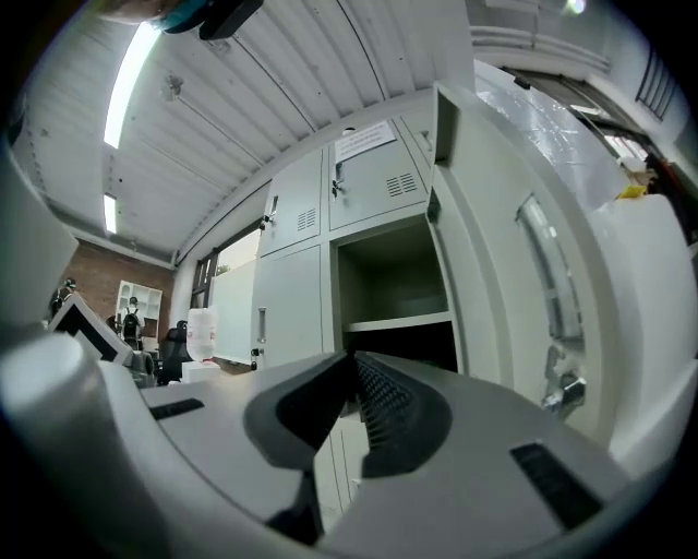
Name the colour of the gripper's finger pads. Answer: Black
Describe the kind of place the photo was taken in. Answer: An indoor room with metal lockers
what is distance of the paper label at <366, 139> to the camera
Write numbers in words. Answer: Forty-seven centimetres.
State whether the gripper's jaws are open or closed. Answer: Closed, or nearly so
How far from the camera would you say the tall door at <291, 318> is? Write numbers in words. Answer: Forty-one centimetres.
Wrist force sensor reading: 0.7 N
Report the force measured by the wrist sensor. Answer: The wrist sensor measures a force of 0.7 N.
How far is the shelf at <399, 324> located from the paper label at <366, 139>? Write numbers in words. Answer: Fifty-nine centimetres.
